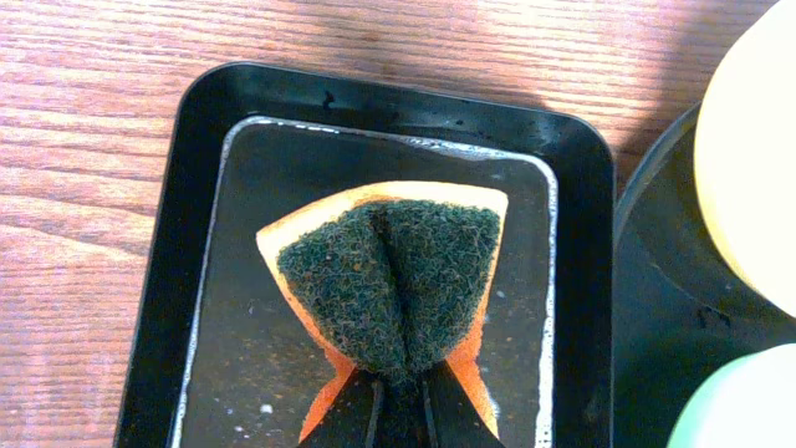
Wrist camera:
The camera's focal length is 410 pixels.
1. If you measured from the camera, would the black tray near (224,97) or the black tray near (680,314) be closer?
The black tray near (224,97).
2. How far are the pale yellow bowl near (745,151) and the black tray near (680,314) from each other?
0.093 meters.
